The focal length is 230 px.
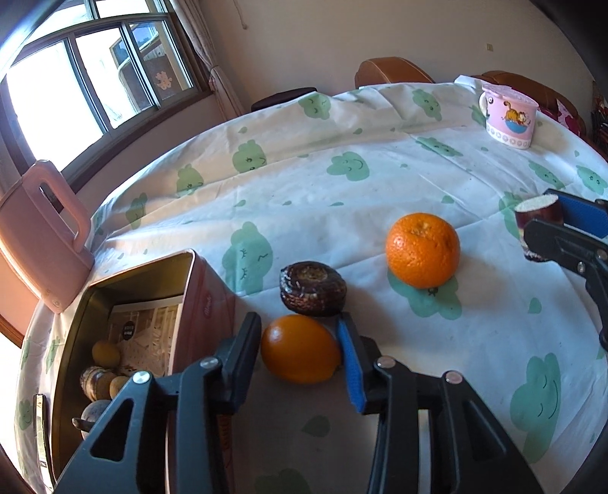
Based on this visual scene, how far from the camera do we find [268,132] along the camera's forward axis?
27.7 centimetres

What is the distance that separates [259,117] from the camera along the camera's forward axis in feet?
0.926

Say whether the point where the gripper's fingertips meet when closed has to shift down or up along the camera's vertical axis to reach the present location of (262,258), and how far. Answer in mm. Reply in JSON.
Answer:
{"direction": "up", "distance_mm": 36}

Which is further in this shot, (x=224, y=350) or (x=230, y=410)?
(x=224, y=350)

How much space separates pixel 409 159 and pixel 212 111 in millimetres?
2121

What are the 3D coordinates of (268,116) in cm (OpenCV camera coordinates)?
(-4.0, -20.0, 27.9)

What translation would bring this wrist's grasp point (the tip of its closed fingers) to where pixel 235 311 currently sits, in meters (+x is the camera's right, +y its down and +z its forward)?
(-0.042, 0.000, 0.022)

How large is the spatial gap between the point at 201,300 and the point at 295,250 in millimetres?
79

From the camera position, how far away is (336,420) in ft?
0.302

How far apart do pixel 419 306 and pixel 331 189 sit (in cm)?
13.8

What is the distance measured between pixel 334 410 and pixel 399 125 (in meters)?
0.334

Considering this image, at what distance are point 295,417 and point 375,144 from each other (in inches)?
11.37

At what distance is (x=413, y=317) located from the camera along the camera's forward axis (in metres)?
0.116

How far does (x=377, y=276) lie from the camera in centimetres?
13.9

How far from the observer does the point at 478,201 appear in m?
0.153

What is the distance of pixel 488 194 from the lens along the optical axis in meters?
0.152

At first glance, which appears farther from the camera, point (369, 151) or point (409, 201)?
point (369, 151)

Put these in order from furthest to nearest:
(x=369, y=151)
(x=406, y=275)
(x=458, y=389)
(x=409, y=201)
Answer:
(x=369, y=151) → (x=409, y=201) → (x=406, y=275) → (x=458, y=389)

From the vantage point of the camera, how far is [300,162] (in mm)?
263

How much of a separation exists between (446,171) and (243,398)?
0.248 meters

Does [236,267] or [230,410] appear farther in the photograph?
[236,267]

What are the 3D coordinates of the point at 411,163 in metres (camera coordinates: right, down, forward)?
(0.119, -0.101, 0.208)

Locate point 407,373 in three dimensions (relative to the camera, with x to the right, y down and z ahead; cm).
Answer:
(3.9, 4.0, 6.8)

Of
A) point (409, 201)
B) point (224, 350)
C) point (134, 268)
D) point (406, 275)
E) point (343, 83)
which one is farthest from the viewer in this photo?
point (343, 83)

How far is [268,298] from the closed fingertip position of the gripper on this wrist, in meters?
0.029

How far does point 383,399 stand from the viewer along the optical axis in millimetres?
63

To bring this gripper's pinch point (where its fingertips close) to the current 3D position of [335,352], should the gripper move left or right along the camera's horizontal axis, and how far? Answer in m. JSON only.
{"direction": "right", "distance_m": 0.018}
